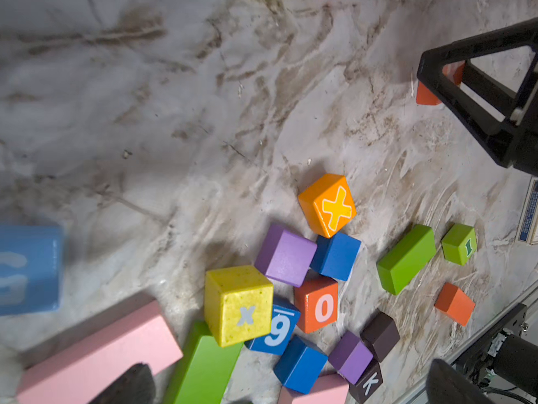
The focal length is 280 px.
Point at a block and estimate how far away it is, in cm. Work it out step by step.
Location: (4, 261)
Edge pixels: (4, 226), (9, 314)
Size in the image = sqrt((9 - 4)^2 + (314 - 226)^2) = 88 px
Physical size ≈ 3.2 cm
Depth = focal length * physical size / size in the image = 280 * 3.2 / 88 = 10.2 cm
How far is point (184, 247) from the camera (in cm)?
15.1
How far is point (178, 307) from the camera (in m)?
0.157
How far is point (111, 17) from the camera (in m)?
0.116
